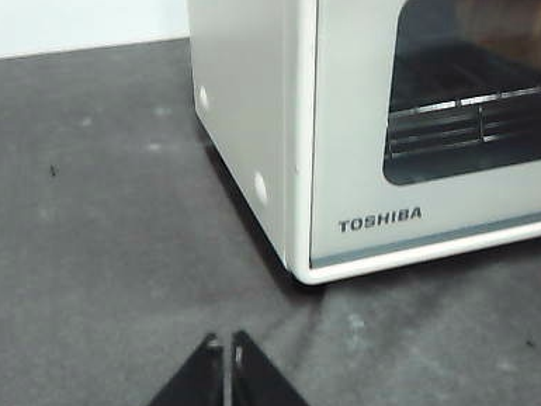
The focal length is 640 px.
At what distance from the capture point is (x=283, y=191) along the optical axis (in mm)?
285

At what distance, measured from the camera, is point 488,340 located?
12.04 inches

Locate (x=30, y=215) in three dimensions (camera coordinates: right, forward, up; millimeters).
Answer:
(-152, 397, -8)

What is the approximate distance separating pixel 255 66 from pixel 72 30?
1.409 feet

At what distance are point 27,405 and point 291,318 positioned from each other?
128mm

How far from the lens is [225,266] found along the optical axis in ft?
1.157

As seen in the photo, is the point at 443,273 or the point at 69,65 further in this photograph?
the point at 69,65

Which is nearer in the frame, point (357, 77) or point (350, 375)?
point (357, 77)

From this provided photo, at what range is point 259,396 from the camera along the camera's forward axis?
0.091 m

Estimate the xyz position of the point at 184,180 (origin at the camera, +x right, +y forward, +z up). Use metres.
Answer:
(-0.059, 0.434, 0.015)

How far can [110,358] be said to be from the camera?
11.56 inches

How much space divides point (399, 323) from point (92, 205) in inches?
8.19

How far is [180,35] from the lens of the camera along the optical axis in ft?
2.282

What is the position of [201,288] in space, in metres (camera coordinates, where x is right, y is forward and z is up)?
(-0.036, 0.336, -0.045)

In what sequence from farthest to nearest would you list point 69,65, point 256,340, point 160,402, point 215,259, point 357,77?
point 69,65 > point 215,259 > point 256,340 > point 357,77 > point 160,402

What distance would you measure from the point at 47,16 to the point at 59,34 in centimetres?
2.2

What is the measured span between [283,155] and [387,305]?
0.103 m

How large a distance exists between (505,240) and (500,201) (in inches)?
0.95

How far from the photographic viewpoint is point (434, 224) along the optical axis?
30.9 centimetres

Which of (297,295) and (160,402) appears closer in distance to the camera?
(160,402)

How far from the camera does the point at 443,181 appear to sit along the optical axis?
0.974 feet

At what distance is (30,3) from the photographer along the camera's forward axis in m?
0.626

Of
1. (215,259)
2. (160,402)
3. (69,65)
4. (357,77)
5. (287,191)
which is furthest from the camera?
(69,65)
